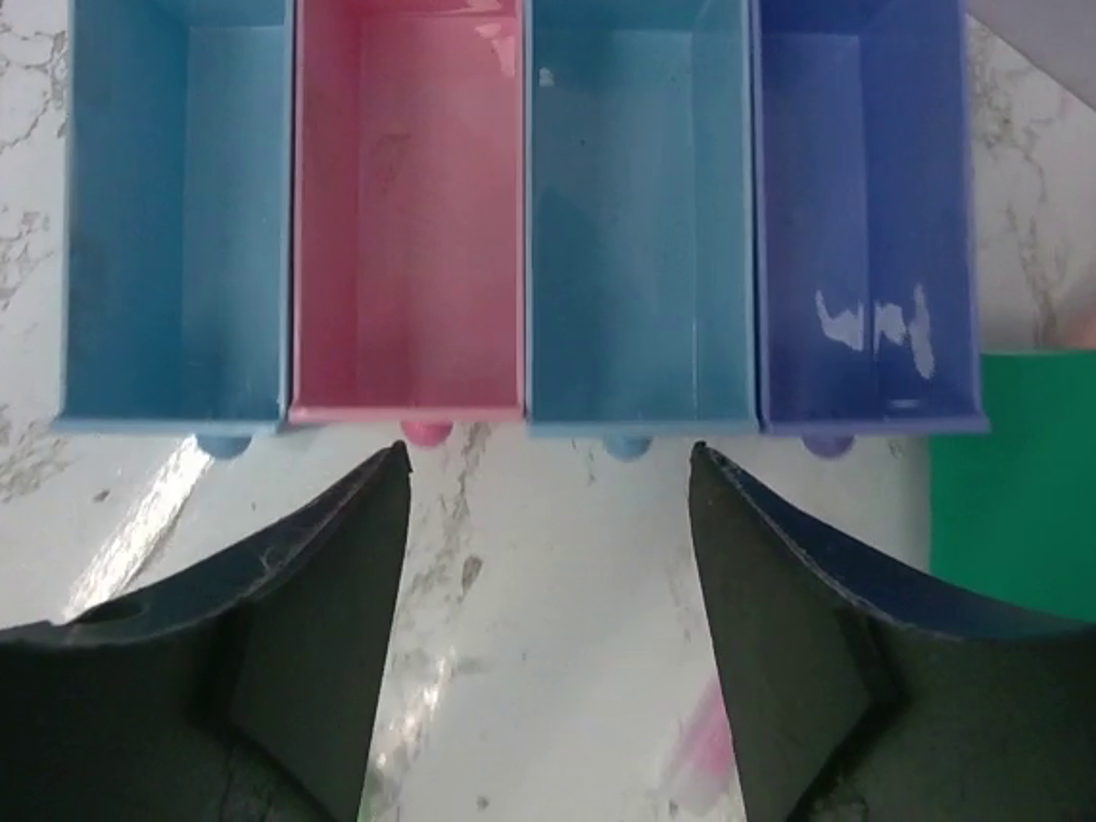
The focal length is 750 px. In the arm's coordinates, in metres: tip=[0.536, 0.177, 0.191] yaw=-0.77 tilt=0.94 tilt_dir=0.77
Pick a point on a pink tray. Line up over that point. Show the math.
Pink tray: at (409, 16)
Going straight down, the gripper lands at: (530, 440)
Gap right in the image ≈ -0.050 m
Gap up in the image ≈ 0.173 m
Image right, in the arm's axes = (cos(yaw), sin(yaw)) = (cos(-0.77), sin(-0.77)) = (0.718, -0.696)
Image up, in the arm's axes = (-sin(yaw), cos(yaw)) = (0.696, 0.718)
Move = gap right × image right + gap up × image up = -0.050 × (0.718, -0.696) + 0.173 × (0.696, 0.718) = (0.085, 0.159) m
New position = tip + move = (0.536, 0.177) + (0.085, 0.159) = (0.621, 0.336) m
Length of the move = √(0.085² + 0.159²) = 0.180 m
Lined up already (within 0.02 m)? 0.180 ≥ 0.02, so no
